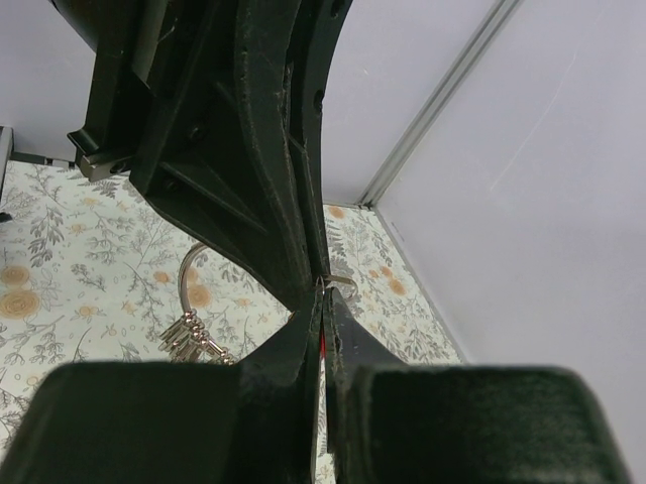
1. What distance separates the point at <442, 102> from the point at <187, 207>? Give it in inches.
about 31.1 in
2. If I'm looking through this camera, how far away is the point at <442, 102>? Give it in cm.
about 83.1 cm
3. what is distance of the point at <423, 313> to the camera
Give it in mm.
about 782 mm
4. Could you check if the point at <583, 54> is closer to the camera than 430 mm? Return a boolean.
false
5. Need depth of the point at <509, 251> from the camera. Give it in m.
about 0.708 m
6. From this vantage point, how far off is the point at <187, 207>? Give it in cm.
about 16.1 cm
